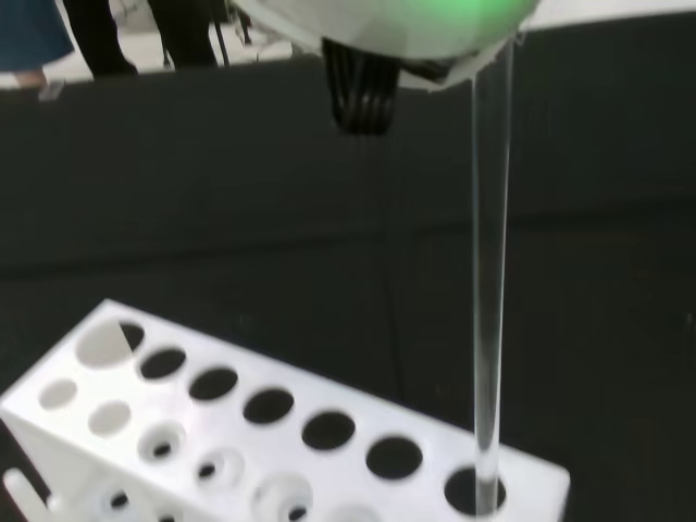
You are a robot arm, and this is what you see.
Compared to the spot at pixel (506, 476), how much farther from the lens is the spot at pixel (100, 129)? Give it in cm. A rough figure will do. 43
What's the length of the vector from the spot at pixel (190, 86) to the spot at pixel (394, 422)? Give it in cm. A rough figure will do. 57
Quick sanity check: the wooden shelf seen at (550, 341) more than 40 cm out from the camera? not in frame
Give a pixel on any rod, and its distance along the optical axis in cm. (489, 273), 19 cm
